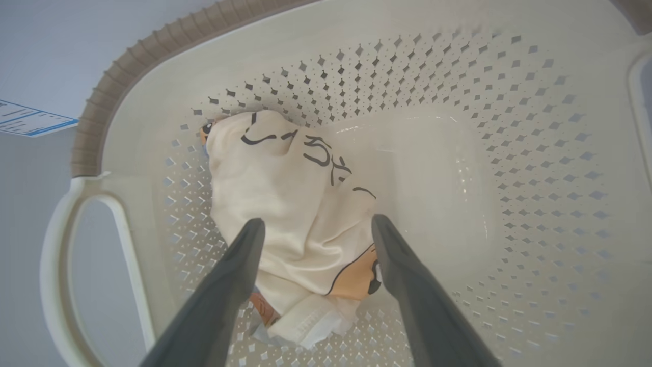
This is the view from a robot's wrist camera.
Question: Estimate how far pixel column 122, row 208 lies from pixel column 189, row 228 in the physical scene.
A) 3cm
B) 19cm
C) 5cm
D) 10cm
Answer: C)

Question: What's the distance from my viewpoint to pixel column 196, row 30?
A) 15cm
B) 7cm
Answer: A)

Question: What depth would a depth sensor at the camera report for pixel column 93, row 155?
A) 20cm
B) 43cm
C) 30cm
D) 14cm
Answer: D)

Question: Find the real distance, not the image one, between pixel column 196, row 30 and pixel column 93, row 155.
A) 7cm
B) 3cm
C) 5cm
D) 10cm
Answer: D)

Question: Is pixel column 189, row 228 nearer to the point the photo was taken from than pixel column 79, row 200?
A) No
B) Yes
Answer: A)

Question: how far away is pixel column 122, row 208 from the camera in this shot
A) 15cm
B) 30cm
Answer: A)

